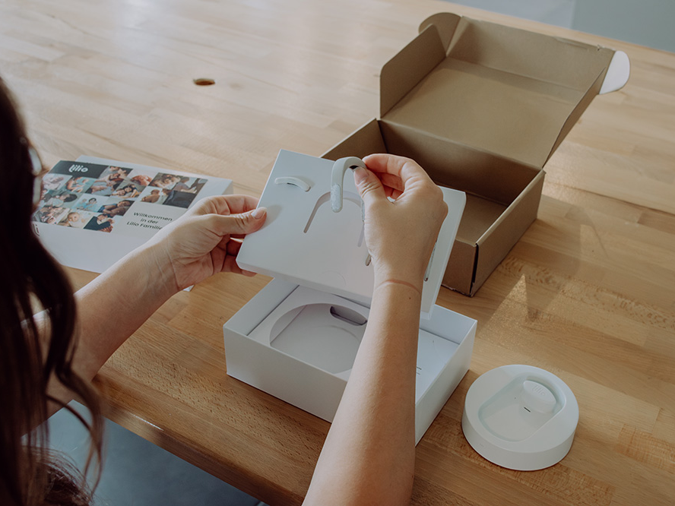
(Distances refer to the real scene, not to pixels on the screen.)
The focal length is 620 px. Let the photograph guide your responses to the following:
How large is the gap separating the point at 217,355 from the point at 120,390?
0.12 metres

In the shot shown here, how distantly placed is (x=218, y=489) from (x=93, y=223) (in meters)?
0.42

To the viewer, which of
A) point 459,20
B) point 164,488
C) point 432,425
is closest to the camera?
point 432,425

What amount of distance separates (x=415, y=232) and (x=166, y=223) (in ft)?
1.46

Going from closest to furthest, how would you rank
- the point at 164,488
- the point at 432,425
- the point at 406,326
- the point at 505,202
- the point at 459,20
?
the point at 406,326
the point at 432,425
the point at 164,488
the point at 505,202
the point at 459,20

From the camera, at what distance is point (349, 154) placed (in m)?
1.01

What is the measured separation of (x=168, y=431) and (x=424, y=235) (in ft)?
1.14

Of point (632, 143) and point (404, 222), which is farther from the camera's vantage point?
point (632, 143)

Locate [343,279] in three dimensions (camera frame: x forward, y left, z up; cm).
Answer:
(68, -1, -3)

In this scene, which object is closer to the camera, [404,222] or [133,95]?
[404,222]

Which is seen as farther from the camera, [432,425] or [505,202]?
[505,202]

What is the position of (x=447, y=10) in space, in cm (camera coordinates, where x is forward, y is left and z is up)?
(181, -32, 71)

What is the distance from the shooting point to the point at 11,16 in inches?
71.1

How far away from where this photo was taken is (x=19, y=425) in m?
0.42

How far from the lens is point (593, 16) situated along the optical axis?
184 cm

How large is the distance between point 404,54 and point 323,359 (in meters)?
0.65

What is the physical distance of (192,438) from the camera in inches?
26.2

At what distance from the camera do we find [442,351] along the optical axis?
731 mm

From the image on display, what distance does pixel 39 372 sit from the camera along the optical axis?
0.45 m

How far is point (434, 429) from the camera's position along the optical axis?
2.22 ft

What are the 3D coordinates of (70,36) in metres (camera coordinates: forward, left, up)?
(1.67, 0.72, 0.59)

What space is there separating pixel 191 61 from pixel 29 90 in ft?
1.24

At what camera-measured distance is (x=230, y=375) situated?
0.73 m
